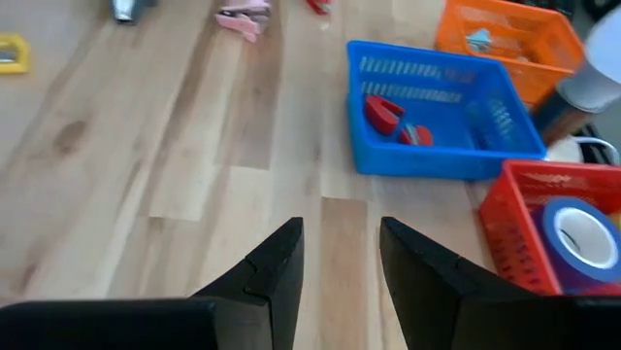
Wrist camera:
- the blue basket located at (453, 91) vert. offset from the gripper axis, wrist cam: 23mm up
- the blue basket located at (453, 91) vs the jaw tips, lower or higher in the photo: higher
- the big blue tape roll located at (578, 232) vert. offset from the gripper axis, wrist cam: 66mm down
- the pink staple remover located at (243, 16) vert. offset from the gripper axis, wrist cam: 98mm up
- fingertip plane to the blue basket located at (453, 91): 232mm
